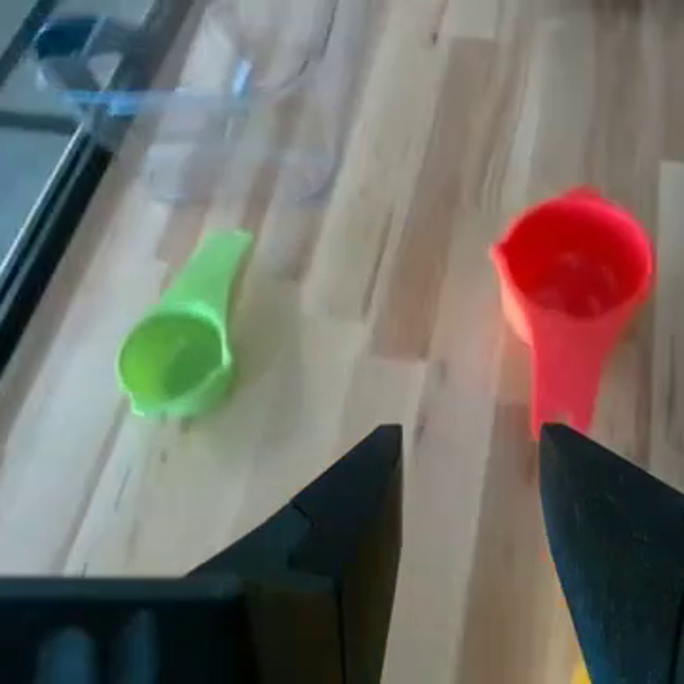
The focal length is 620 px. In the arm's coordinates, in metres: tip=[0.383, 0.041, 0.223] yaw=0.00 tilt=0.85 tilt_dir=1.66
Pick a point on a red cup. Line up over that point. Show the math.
Red cup: at (572, 255)
Where the gripper would land: (494, 603)
Offset right in the image ≈ 0.059 m
Offset up in the image ≈ 0.193 m
Image right, in the arm's axes = (cos(yaw), sin(yaw)) = (cos(0.00), sin(0.00)) = (1.000, 0.000)
Image up, in the arm's axes = (-sin(yaw), cos(yaw)) = (0.000, 1.000)
Move = offset right × image right + offset up × image up = 0.059 × (1.000, 0.000) + 0.193 × (0.000, 1.000) = (0.059, 0.193) m
Goal = tip + move = (0.383, 0.041) + (0.059, 0.193) = (0.442, 0.234) m
Length of the move = √(0.059² + 0.193²) = 0.202 m
Lined up already (within 0.02 m)? 0.202 ≥ 0.02, so no
